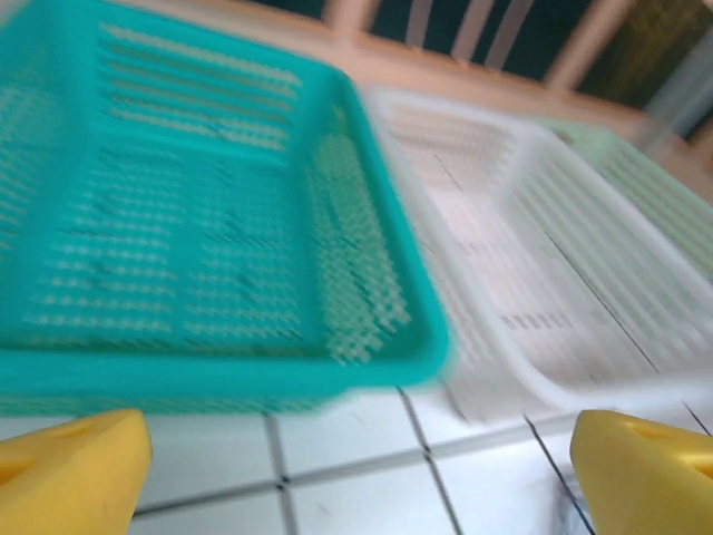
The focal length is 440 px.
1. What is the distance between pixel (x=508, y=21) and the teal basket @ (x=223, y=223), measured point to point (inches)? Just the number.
17.9
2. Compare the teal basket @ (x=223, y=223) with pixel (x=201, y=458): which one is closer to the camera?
pixel (x=201, y=458)
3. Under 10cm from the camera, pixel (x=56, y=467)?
Yes
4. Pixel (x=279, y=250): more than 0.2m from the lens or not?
Yes
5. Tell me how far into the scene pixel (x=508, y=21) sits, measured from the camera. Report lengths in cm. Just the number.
55.7
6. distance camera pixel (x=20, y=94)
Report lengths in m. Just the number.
0.298
